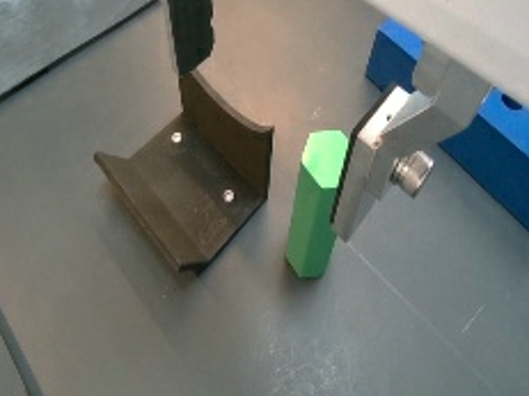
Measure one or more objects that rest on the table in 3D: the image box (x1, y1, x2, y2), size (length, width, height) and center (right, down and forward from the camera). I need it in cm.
green hexagonal prism: [286, 130, 348, 277], [3.7, 3.2, 10.1], [3.6, 1.0, 27.7] cm

